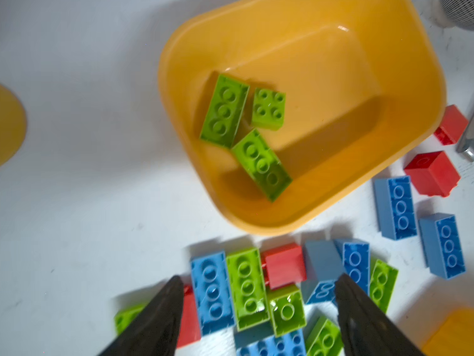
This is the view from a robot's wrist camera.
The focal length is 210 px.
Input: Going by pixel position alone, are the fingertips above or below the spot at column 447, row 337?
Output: Above
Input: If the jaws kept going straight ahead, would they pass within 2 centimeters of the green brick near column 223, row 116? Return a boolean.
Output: False
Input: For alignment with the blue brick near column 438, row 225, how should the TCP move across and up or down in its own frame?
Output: Right 21.4 centimeters / down 8.4 centimeters
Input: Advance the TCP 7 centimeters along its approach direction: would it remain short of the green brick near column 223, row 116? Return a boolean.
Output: True
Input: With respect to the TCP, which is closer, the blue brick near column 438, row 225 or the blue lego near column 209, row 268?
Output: The blue lego
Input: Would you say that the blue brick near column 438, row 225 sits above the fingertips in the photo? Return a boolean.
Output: True
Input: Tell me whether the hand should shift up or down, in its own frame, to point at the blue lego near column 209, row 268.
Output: Down
